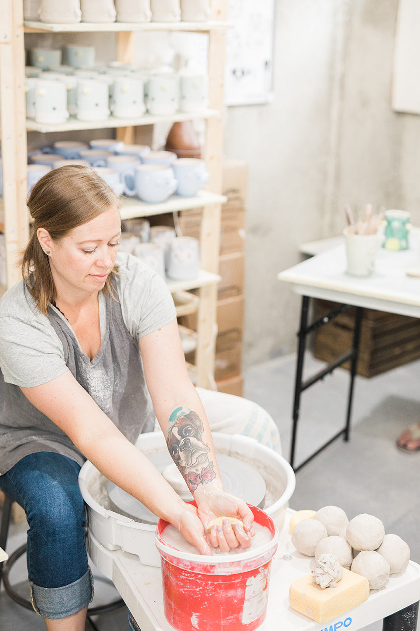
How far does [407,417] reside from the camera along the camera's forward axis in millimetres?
3261

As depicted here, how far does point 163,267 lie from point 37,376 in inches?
45.5

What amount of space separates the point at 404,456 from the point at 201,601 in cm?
187

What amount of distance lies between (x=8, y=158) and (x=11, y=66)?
0.25m

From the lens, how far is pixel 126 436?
178 centimetres

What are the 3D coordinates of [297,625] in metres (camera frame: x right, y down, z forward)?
(0.15, 0.54, 1.28)

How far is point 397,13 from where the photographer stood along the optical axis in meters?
3.88

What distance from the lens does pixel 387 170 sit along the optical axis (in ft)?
13.6

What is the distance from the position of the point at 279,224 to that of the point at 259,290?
1.13ft

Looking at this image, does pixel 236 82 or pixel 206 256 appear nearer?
pixel 206 256

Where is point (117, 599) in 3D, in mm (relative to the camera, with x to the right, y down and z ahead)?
(-255, 787, 2025)

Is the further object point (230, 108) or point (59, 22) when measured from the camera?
point (230, 108)

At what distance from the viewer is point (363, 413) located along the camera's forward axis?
329cm

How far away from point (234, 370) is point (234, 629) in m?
2.09

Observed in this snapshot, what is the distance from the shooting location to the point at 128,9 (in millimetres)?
2290

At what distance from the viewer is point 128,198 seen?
8.36 ft

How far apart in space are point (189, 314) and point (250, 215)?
0.76 meters

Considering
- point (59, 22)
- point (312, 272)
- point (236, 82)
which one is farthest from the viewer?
point (236, 82)

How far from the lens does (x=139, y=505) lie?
158 cm

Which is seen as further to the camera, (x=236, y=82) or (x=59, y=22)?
(x=236, y=82)

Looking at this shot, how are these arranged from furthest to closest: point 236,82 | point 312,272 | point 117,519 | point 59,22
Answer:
1. point 236,82
2. point 312,272
3. point 59,22
4. point 117,519

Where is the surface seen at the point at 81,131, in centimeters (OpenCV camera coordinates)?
(-50, -72, 289)

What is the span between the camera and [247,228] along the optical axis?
359 cm
